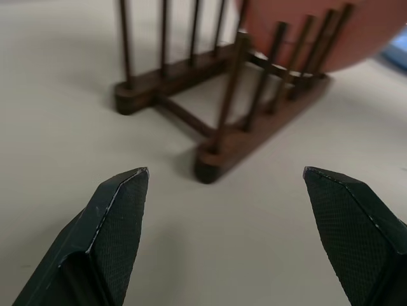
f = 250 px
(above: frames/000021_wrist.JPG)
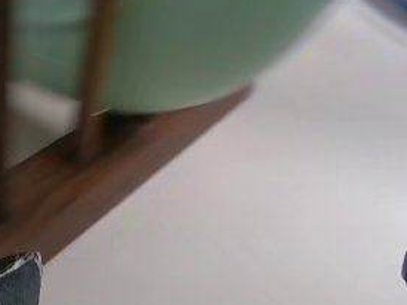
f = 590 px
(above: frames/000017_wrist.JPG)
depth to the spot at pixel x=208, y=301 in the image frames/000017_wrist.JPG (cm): 18
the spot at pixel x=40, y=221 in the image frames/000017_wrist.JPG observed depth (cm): 17
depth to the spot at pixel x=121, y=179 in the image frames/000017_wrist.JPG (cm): 20
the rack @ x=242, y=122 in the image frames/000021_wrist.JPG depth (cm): 20
